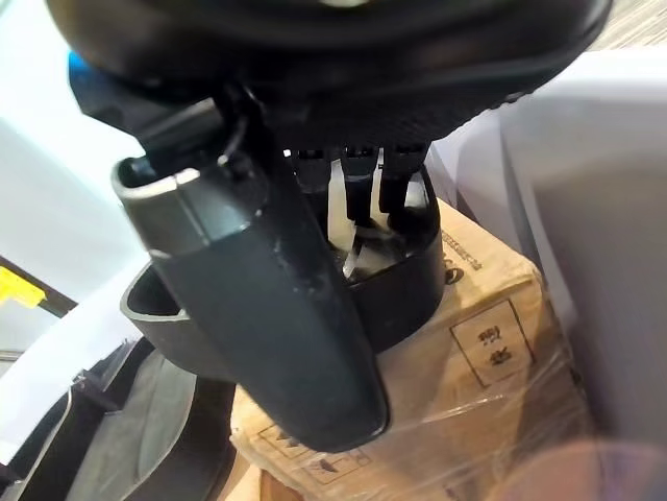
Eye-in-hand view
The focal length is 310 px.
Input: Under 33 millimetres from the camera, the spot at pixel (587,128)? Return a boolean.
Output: False
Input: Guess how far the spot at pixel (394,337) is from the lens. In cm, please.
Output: 11.8
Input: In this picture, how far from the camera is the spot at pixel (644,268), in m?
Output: 0.111
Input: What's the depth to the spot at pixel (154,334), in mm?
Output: 116
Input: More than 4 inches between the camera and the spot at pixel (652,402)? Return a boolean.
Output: True
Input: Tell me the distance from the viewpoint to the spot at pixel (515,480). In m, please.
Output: 0.174
